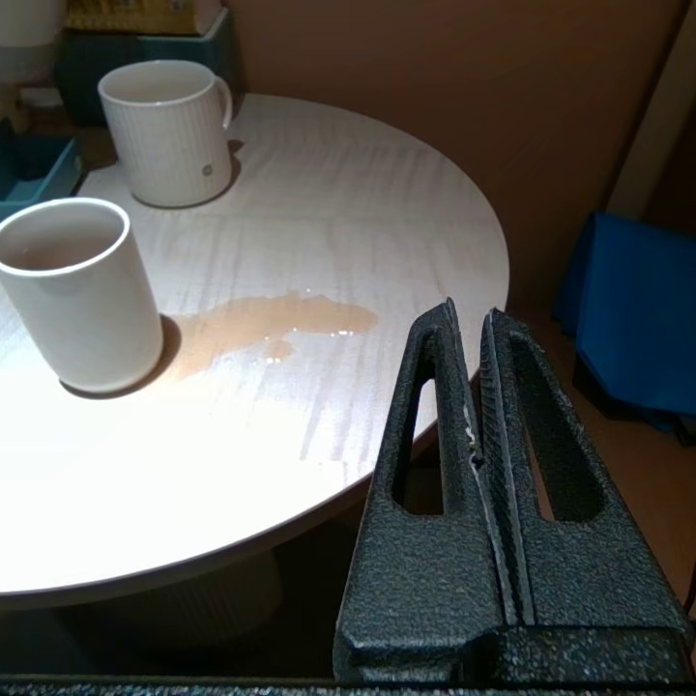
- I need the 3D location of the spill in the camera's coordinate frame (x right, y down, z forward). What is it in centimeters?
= (-12.5, -2.1, 43.9)
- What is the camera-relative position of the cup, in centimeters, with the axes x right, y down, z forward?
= (-22.1, -6.3, 37.1)
